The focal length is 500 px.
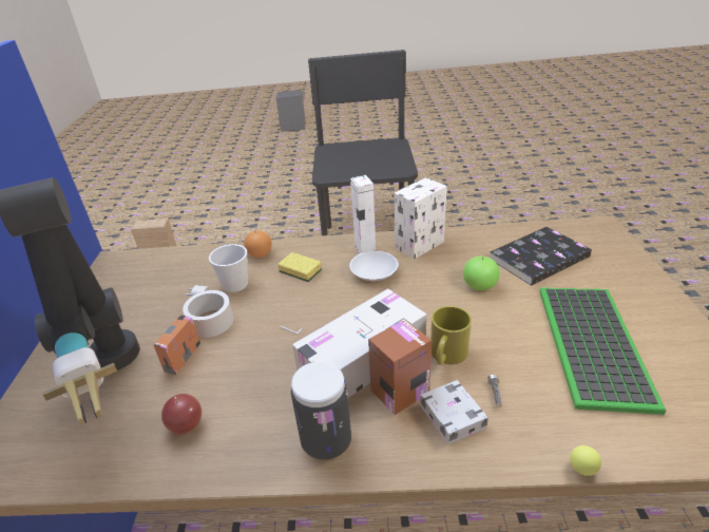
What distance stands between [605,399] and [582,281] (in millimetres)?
336

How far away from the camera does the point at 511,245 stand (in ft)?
3.872

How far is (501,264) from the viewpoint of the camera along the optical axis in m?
1.146

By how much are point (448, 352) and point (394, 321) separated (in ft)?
0.362

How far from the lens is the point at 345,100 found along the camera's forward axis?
2260 mm

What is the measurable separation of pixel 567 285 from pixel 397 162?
3.988 feet

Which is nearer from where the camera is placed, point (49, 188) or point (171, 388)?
point (49, 188)

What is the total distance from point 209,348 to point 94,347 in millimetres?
221

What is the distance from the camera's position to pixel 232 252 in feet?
3.744

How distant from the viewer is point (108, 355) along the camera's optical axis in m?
0.930

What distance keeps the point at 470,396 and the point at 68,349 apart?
2.090ft

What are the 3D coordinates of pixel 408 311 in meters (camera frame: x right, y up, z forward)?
(0.098, -0.083, 0.919)

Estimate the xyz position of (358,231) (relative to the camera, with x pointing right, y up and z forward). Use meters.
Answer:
(0.008, 0.081, 1.177)

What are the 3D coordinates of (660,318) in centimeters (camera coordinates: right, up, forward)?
(58.0, -9.9, 98.8)

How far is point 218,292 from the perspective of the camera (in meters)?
1.047

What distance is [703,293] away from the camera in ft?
6.772

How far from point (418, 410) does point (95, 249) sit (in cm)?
94.1

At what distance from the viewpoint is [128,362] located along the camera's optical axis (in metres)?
0.947

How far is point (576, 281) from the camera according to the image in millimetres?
1092
